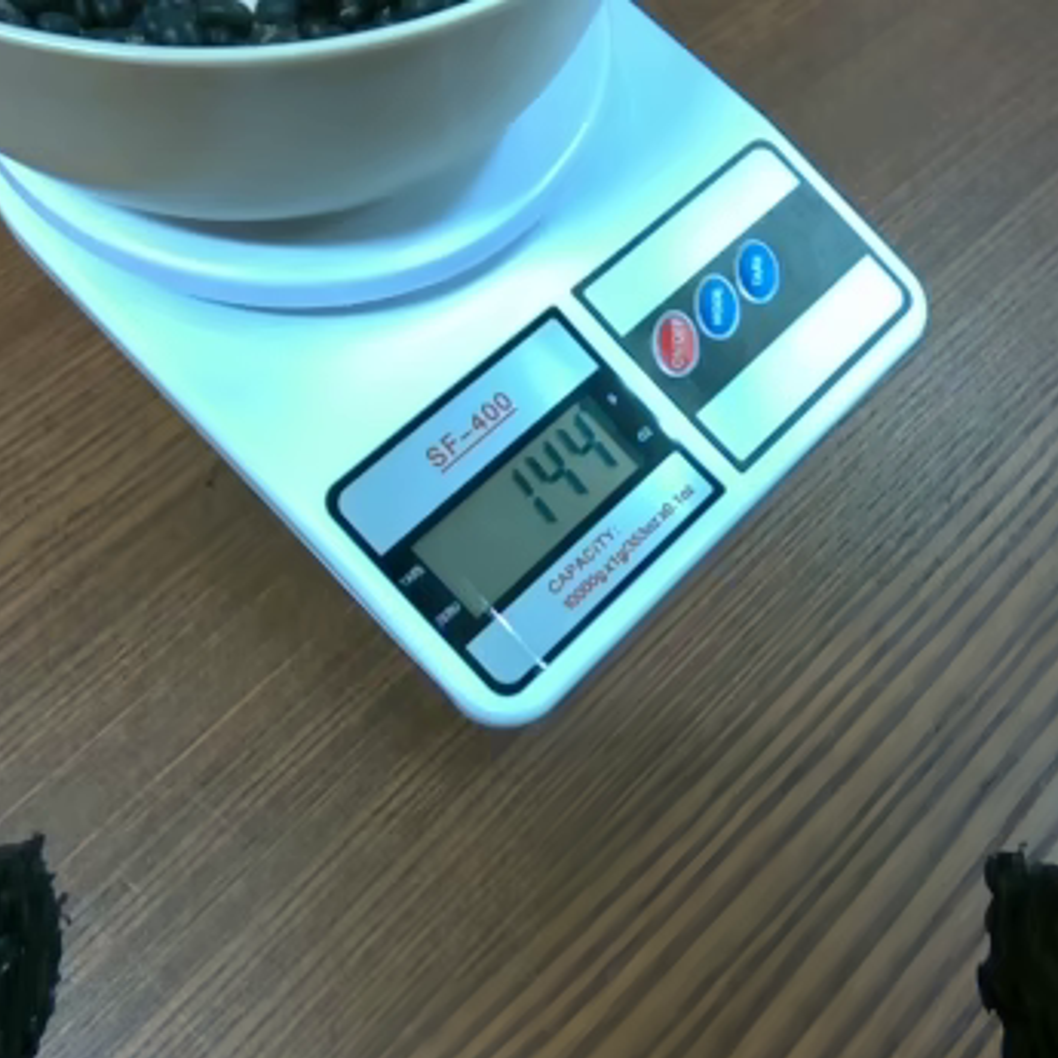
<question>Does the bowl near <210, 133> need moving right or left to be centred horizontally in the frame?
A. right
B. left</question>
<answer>A</answer>
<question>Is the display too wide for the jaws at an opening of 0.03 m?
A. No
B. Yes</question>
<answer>A</answer>
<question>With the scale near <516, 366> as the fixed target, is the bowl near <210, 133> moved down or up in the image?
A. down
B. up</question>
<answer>A</answer>
